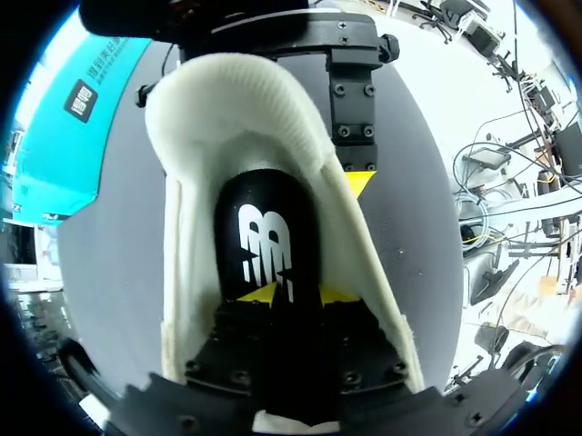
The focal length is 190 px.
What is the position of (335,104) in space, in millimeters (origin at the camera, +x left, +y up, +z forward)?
(-18, 50, 76)

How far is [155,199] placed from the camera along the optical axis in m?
0.147

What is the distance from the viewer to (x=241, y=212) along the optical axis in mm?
105

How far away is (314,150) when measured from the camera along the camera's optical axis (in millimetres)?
55

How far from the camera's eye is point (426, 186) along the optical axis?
0.144 metres

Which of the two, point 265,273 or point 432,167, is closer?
point 265,273

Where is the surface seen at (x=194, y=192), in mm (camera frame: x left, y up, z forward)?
(42, 9, 72)

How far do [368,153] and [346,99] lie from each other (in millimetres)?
28

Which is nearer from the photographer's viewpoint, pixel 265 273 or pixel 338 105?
pixel 338 105

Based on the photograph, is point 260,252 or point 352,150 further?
point 260,252

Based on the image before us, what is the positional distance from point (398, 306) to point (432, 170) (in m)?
0.129

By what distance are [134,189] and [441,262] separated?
12.40 inches

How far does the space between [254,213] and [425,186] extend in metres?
0.148

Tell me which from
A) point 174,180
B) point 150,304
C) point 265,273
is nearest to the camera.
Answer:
point 174,180

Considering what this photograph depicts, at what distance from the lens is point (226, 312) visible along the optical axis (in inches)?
2.79

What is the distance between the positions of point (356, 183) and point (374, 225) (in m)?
0.062

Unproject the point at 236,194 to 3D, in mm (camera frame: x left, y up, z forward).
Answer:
(33, 11, 105)

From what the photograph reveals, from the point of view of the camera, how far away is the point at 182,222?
0.066m

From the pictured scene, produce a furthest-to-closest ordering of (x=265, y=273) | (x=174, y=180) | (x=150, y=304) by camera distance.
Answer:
(x=150, y=304) > (x=265, y=273) > (x=174, y=180)

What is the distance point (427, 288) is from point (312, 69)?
0.798 feet

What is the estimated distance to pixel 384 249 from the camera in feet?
0.453

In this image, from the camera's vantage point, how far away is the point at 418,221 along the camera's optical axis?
14.0cm

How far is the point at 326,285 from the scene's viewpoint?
0.096 meters
